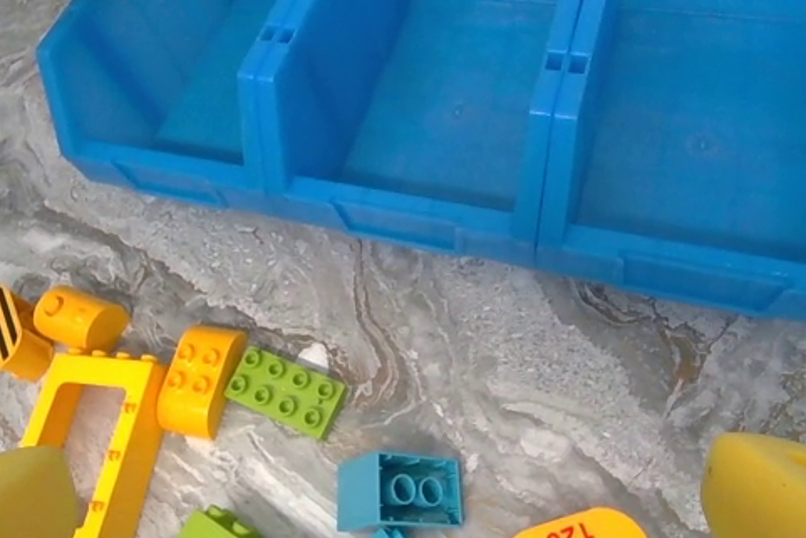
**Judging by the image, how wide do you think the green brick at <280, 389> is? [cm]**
3.0 centimetres.

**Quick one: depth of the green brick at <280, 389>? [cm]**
35.9 centimetres.

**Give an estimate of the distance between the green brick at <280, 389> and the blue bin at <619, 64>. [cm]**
29.8 centimetres.

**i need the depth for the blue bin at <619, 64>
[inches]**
17.0 inches.

